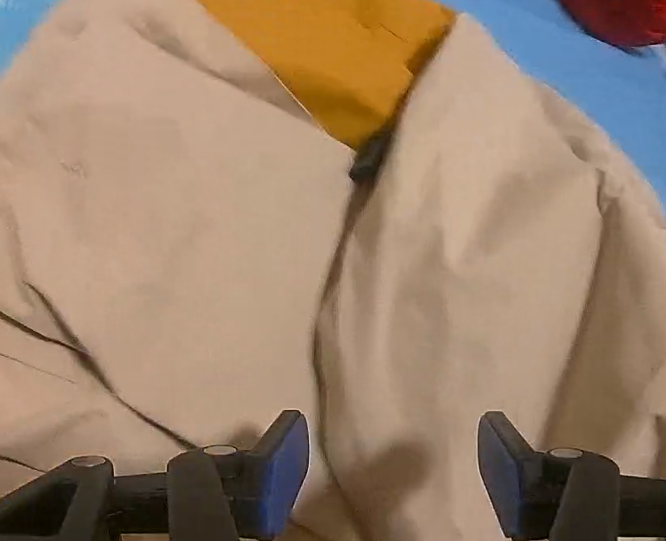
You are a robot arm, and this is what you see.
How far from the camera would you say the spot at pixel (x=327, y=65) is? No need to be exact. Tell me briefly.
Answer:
Roughly 264 mm.
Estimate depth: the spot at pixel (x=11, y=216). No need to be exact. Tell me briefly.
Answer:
Approximately 170 mm.
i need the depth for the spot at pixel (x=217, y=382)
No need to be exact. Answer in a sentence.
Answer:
I'd estimate 201 mm.
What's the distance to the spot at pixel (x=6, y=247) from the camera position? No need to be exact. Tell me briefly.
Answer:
Somewhere near 167 mm.
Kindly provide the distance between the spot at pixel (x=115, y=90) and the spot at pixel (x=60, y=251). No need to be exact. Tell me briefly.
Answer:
About 67 mm apart.
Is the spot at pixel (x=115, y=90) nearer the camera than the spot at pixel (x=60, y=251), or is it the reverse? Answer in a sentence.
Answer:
That would be the spot at pixel (x=60, y=251).
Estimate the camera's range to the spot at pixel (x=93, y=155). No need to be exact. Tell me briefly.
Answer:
Approximately 195 mm.
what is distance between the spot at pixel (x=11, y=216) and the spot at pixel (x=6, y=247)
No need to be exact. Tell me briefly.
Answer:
Best guess: 10 mm.
